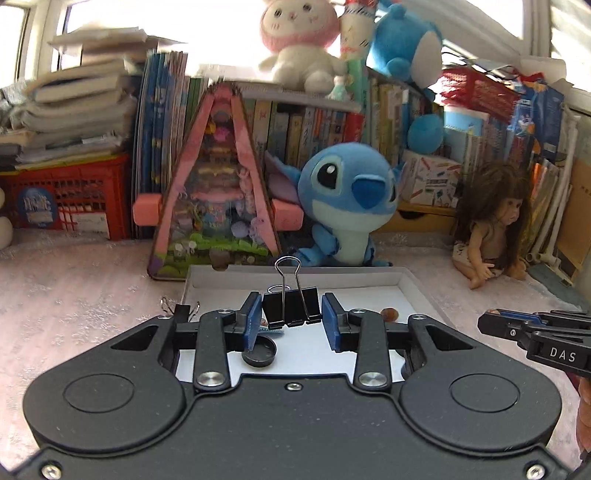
the spot at pixel [385, 346] vs the spot at pixel [159, 237] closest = spot at pixel [385, 346]
larger camera distance the spot at pixel [427, 357] or the spot at pixel [452, 29] = spot at pixel [452, 29]
camera depth of the spot at pixel [277, 102] (cm) = 40.5
dist the spot at pixel [216, 152] to the spot at pixel [277, 102] (cm) = 17.7
the spot at pixel [385, 346] / the spot at pixel [429, 297] distance (cm) = 29.9
the spot at pixel [427, 357] distance from the spot at pixel [159, 237] (cm) = 31.2
depth to the spot at pixel [429, 297] (cm) = 32.7
